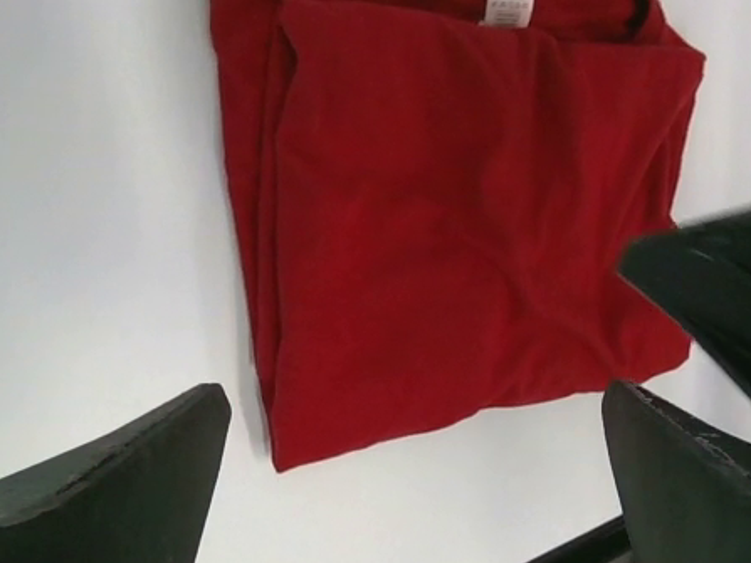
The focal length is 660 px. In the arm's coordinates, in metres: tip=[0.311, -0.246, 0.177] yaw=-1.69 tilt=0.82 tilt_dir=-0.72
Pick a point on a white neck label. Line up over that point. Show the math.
White neck label: pixel (509, 4)
Going straight down, the gripper lands at: (216, 279)
Error right in the image ~ 0.148 m
Error up in the image ~ 0.124 m
Image right, in the arm's axes = (cos(yaw), sin(yaw)) = (cos(-1.69), sin(-1.69)) = (-0.119, -0.993)
Image up, in the arm's axes = (-sin(yaw), cos(yaw)) = (0.993, -0.119)
Move = error right * image right + error up * image up = 0.148 * (-0.119, -0.993) + 0.124 * (0.993, -0.119) = (0.106, -0.162) m
Target = tip + move = (0.311, -0.246) + (0.106, -0.162) = (0.417, -0.408) m
Distance to move = sqrt(0.106**2 + (-0.162)**2) = 0.194 m
Already lined up (within 0.02 m)? 0.194 >= 0.02, so no
